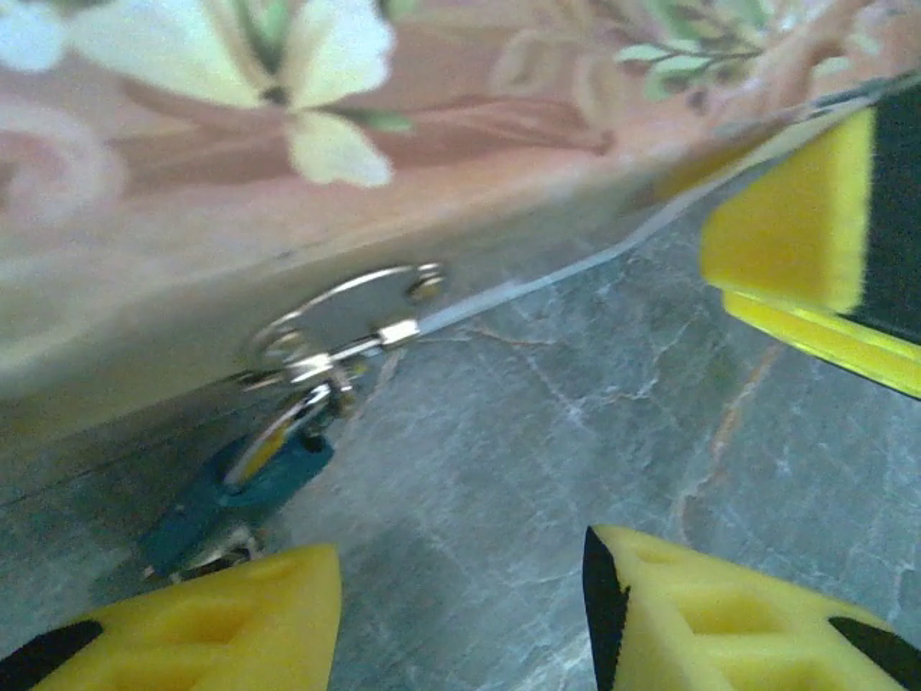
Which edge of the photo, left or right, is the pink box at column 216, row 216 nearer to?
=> left
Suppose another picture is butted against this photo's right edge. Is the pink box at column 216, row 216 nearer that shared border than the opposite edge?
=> no
